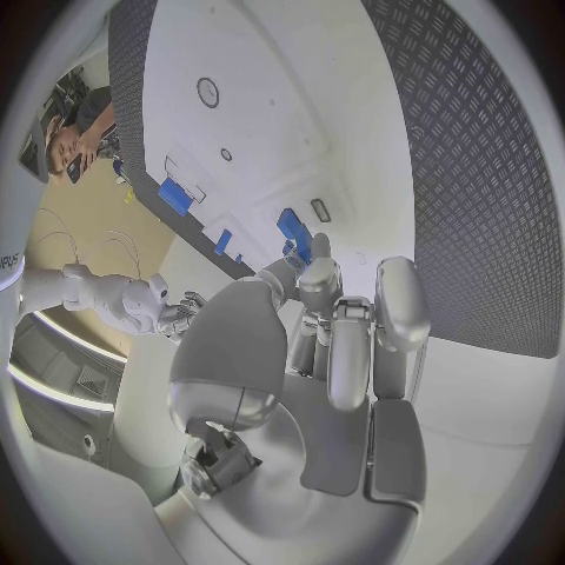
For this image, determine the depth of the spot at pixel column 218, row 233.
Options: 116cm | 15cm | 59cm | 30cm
30cm
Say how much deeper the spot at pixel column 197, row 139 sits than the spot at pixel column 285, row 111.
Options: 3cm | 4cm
4cm
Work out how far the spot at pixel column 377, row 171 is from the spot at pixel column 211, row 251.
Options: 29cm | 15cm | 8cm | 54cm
54cm
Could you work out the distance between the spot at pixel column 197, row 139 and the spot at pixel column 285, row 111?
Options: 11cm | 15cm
11cm
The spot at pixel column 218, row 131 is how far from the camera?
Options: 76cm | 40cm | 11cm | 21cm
11cm
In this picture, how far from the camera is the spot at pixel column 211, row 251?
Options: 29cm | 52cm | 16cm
52cm
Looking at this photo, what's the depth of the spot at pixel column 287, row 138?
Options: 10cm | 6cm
10cm
